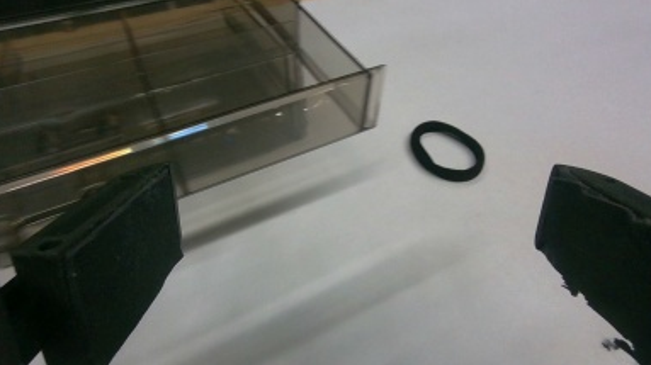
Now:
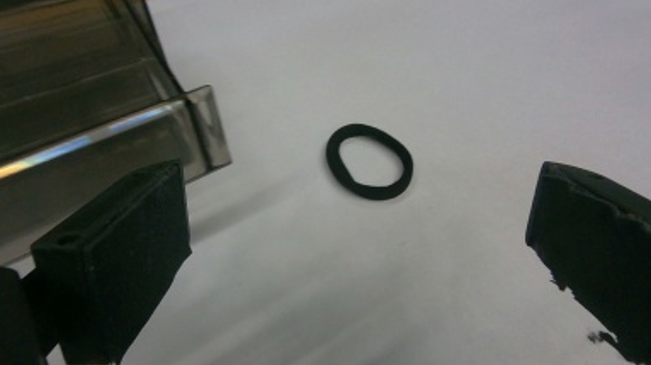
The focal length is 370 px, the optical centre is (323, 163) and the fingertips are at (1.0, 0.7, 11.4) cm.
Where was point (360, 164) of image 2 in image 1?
[439, 152]
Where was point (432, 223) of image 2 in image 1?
[502, 202]
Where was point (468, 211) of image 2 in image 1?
[532, 195]
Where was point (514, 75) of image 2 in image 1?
[568, 90]
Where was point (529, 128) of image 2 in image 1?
[583, 134]
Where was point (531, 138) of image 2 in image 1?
[584, 142]
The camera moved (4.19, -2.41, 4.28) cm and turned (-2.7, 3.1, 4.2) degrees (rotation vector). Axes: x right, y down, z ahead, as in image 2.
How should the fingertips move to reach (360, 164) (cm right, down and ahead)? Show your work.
In image 1: (439, 152)
Lens distortion: small
With the camera's turn undone = (439, 152) rotated by (2.7, -3.1, -4.2) degrees = (416, 127)
Shift in x = 416 - 360 = 56 px
Pixels from centre = 416 - 323 = 93 px
Depth = (focal length * move right - pixels from centre * move ahead) / shift = (370 * 4.19 - 93 * 4.28) / 56 = (1550.3 - 398.04) / 56 = 1152.26 / 56 = 20.6 cm
Right of the camera = (x - centre x) * depth / focal length = (360 - 323) * 20.6 / 370 = 2.1 cm
Down from the camera = (y - centre y) * depth / focal length = (164 - 163) * 20.6 / 370 = 0.1 cm
Offset = (right, down, depth) - fingertips = (2.1, 0.1, 20.6) - (1.0, 0.7, 11.4) = (1.1, -0.6, 9.2) cm
If I closed now, would that point be between the fingertips? no
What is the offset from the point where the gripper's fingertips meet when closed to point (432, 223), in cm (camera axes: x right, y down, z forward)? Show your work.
In image 1: (502, 202)
Lens distortion: small
With the camera's turn undone = (502, 202) rotated by (2.7, -3.1, -4.2) degrees = (479, 172)
Shift in y = 172 - 223 = -51 px
Pixels from centre = 172 - 163 = 9 px
Depth = (focal length * move down - pixels from centre * move ahead) / shift = (370 * (-2.41) - 9 * 4.28) / (-51) = (-891.7 - 38.52) / (-51) = -930.22 / (-51) = 18.2 cm
Right of the camera = (x - centre x) * depth / focal length = (432 - 323) * 18.2 / 370 = 5.4 cm
Down from the camera = (y - centre y) * depth / focal length = (223 - 163) * 18.2 / 370 = 3.0 cm
Offset = (right, down, depth) - fingertips = (5.4, 3.0, 18.2) - (1.0, 0.7, 11.4) = (4.4, 2.3, 6.8) cm
If I closed now, would that point be between the fingertips? no
